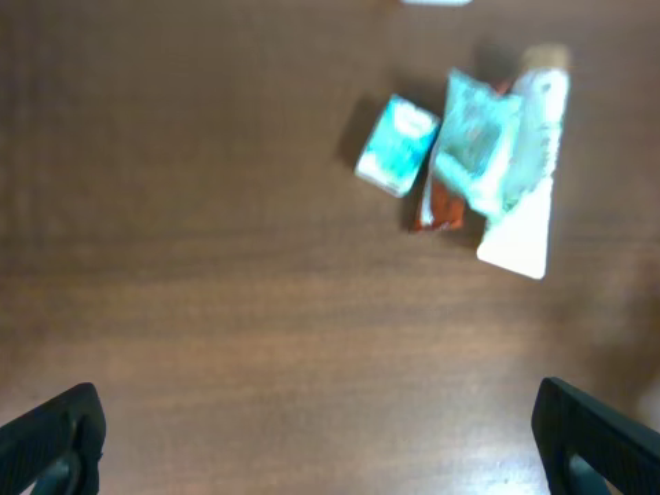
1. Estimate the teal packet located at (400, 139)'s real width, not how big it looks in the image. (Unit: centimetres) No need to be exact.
About 5 cm.
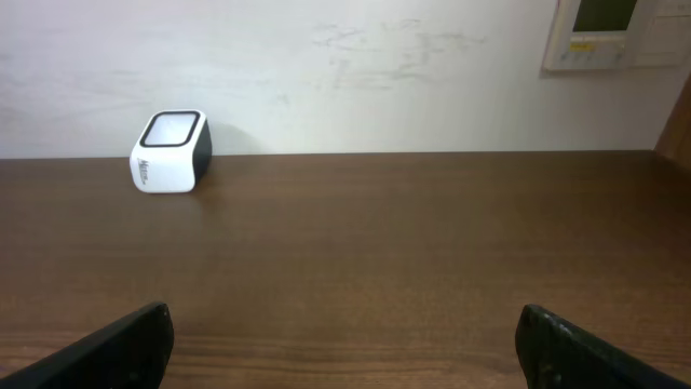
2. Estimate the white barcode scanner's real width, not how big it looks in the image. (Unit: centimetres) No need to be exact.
About 12 cm.
